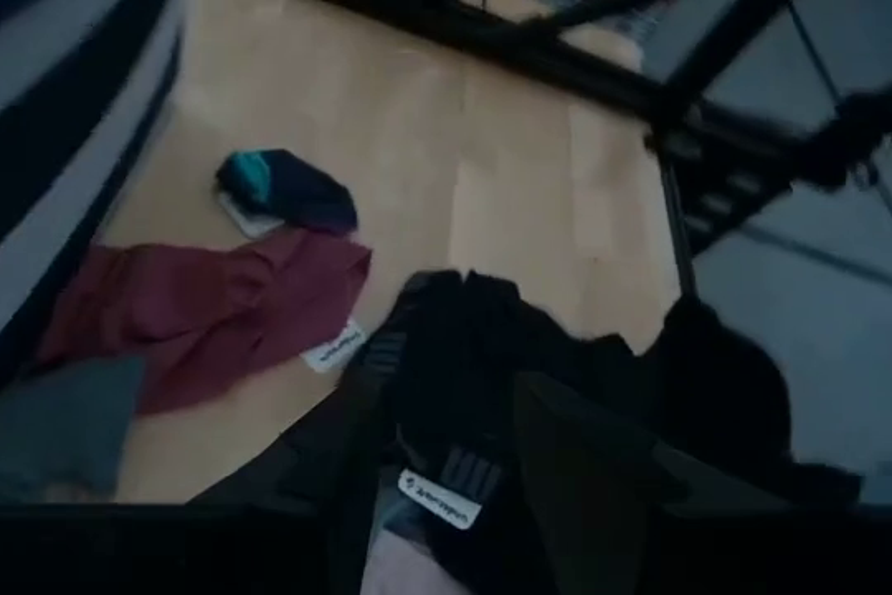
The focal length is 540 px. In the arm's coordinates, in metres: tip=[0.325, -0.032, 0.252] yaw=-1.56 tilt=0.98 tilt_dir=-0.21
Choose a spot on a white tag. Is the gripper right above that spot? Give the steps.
White tag: pixel (435, 496)
Going straight down, the gripper lands at: (285, 570)
Error right in the picture ≈ 0.080 m
Error up in the picture ≈ 0.038 m
Picture right, in the arm's axes = (cos(yaw), sin(yaw)) = (cos(-1.56), sin(-1.56)) = (0.011, -1.000)
Picture up, in the arm's axes = (-sin(yaw), cos(yaw)) = (1.000, 0.011)
Move = error right × picture right + error up × picture up = 0.080 × (0.011, -1.000) + 0.038 × (1.000, 0.011) = (0.039, -0.080) m
Target = tip + move = (0.325, -0.032) + (0.039, -0.080) = (0.364, -0.112) m
Distance to move = √(0.039² + (-0.080)²) = 0.089 m
Lined up (within 0.02 m)? 0.089 ≥ 0.02, so no
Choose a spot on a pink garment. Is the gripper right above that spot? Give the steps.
Pink garment: pixel (218, 313)
Going straight down, the gripper lands at: (285, 570)
Error right in the picture ≈ -0.064 m
Error up in the picture ≈ 0.144 m
Picture right, in the arm's axes = (cos(yaw), sin(yaw)) = (cos(-1.56), sin(-1.56)) = (0.011, -1.000)
Picture up, in the arm's axes = (-sin(yaw), cos(yaw)) = (1.000, 0.011)
Move = error right × picture right + error up × picture up = -0.064 × (0.011, -1.000) + 0.144 × (1.000, 0.011) = (0.143, 0.066) m
Target = tip + move = (0.325, -0.032) + (0.143, 0.066) = (0.468, 0.034) m
Distance to move = √(0.143² + 0.066²) = 0.157 m
Lined up (within 0.02 m)? 0.157 ≥ 0.02, so no
